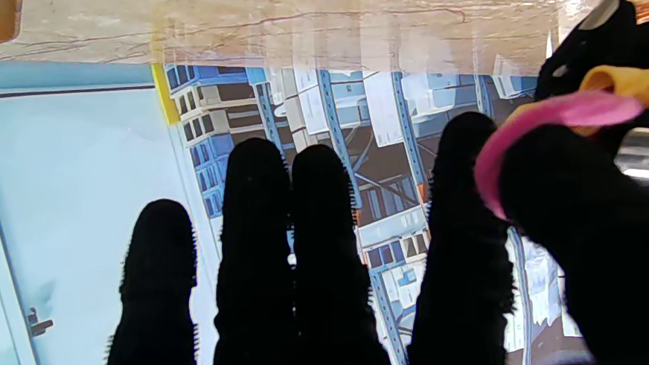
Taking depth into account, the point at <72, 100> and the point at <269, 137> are 20.8 centimetres apart.
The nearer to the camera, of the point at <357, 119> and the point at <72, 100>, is the point at <72, 100>.
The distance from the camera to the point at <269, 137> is 50.3 centimetres.
